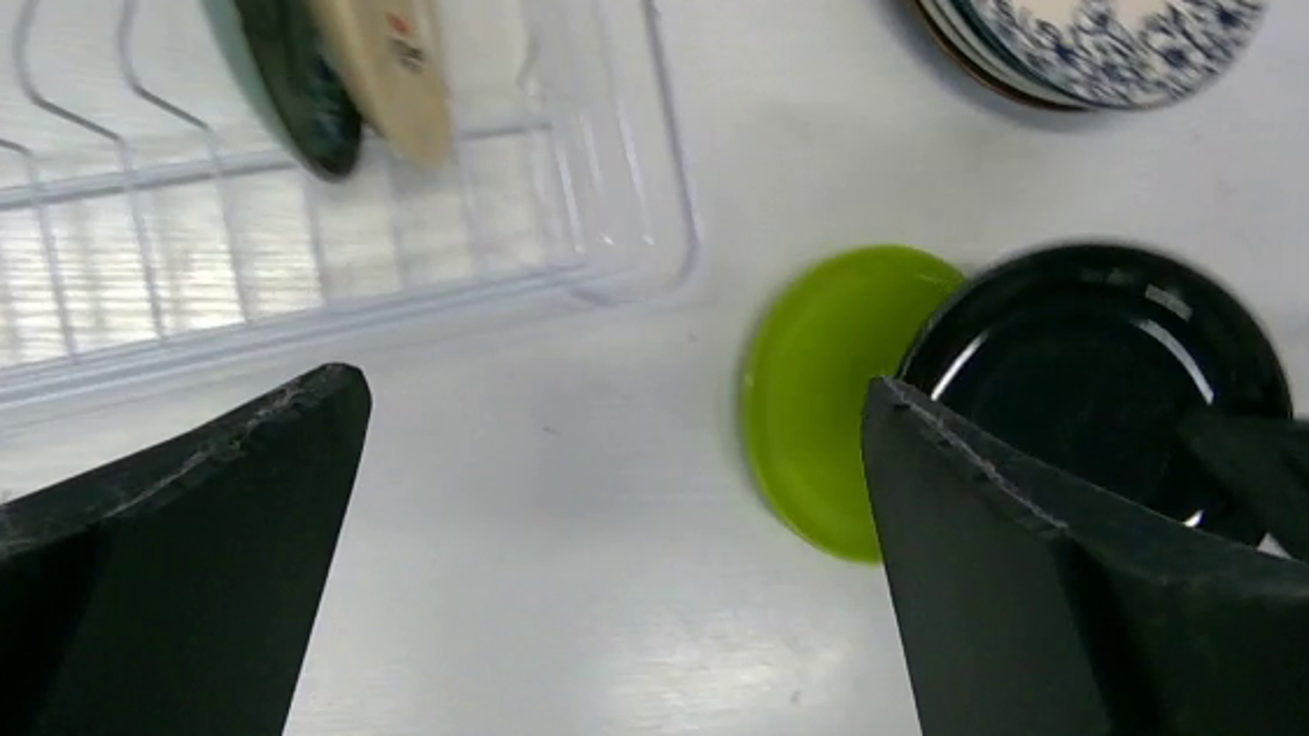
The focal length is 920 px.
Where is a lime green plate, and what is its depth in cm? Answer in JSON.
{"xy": [839, 329], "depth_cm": 43.4}
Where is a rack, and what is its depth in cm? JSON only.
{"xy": [110, 224], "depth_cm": 34.7}
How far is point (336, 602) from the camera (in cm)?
37.0
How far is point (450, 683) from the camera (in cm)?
38.4
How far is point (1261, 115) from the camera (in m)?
0.542
